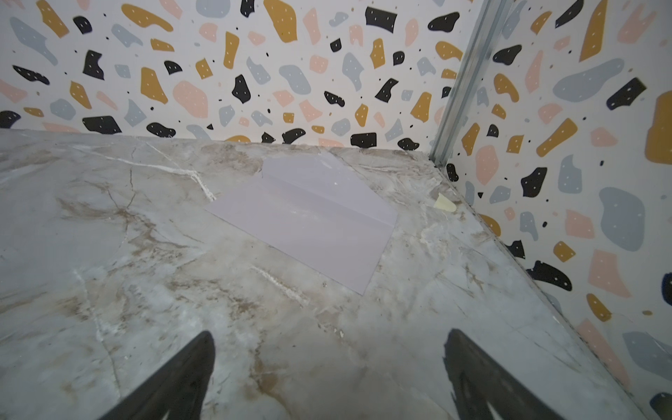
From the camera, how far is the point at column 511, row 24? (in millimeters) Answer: Somewhere near 364 millimeters.
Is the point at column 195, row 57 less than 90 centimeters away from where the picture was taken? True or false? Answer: True.
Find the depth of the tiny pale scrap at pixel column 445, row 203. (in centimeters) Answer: Looks like 35.4 centimeters.
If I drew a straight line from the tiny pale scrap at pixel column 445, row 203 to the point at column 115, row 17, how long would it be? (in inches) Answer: Close to 22.1 inches.
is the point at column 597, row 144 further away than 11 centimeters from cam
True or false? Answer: True.
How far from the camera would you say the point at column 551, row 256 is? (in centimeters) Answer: The point at column 551, row 256 sits about 30.0 centimeters away.
